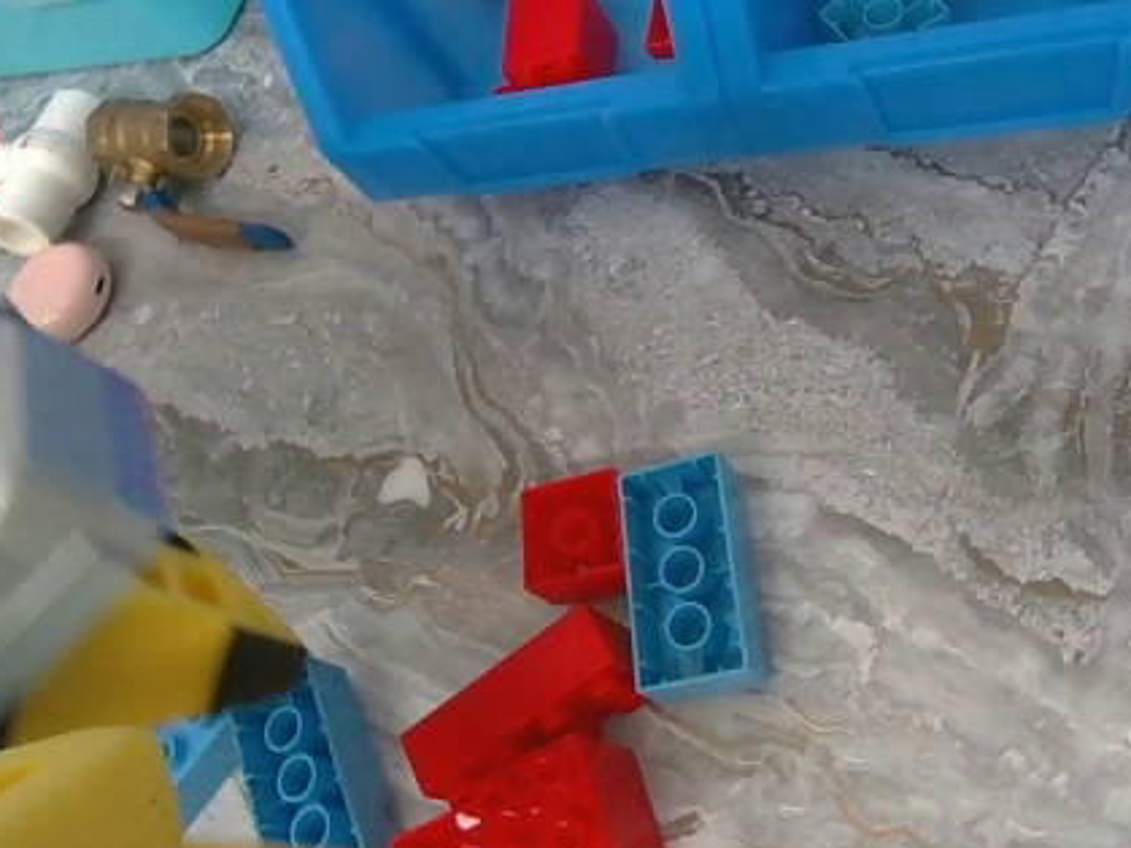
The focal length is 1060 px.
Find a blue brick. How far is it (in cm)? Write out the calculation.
Position in the image: (689, 554)
Opposite edges: (669, 466), (707, 693)
Apparent size = sqrt((707 - 669)^2 + (693 - 466)^2) = 230 px
Actual size: about 6.5 cm
Depth = focal length * actual size / apparent size = 1060 * 6.5 / 230 = 30.0 cm
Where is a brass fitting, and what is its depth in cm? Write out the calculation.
Position in the image: (179, 139)
Opposite edges: (91, 146), (233, 133)
Apparent size = sqrt((233 - 91)^2 + (146 - 133)^2) = 143 px
Actual size: about 6.3 cm
Depth = focal length * actual size / apparent size = 1060 * 6.3 / 143 = 46.7 cm
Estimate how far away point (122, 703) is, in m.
0.22
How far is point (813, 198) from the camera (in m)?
0.36
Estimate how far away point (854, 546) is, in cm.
30.0
